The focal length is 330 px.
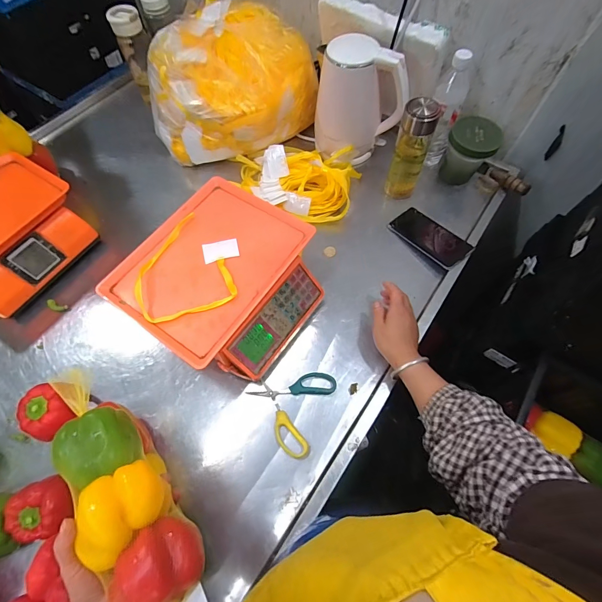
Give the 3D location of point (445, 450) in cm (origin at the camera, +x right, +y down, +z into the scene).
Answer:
(17.4, 18.0, 39.6)

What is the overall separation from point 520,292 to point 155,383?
745 mm

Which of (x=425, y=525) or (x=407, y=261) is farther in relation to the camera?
(x=407, y=261)

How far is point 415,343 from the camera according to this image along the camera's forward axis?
0.525 m

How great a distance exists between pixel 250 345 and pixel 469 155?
0.586 meters

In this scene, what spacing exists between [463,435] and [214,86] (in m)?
0.747

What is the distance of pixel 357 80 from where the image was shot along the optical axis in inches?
25.77

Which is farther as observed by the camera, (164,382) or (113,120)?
(113,120)

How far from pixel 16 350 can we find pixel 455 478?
75.6 cm

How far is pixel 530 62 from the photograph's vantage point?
623 millimetres

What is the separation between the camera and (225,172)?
0.818 m

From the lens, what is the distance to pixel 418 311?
0.606m

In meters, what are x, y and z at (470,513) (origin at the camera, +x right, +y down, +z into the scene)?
(0.180, 0.225, 0.349)

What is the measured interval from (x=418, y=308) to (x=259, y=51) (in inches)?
24.47

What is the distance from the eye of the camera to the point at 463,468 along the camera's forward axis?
37.3 cm

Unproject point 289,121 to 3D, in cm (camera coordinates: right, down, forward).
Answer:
(-2.7, -41.6, 76.2)

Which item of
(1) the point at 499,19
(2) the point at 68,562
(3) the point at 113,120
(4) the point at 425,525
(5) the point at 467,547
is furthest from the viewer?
(3) the point at 113,120

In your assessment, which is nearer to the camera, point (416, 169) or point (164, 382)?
point (164, 382)

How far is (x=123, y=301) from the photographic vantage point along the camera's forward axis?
1.706 ft

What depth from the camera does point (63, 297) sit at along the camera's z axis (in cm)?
68.3

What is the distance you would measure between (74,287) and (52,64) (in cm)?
83.3

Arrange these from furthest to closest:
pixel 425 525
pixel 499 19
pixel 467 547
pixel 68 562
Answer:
pixel 499 19
pixel 68 562
pixel 425 525
pixel 467 547

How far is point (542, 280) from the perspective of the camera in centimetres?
64.2
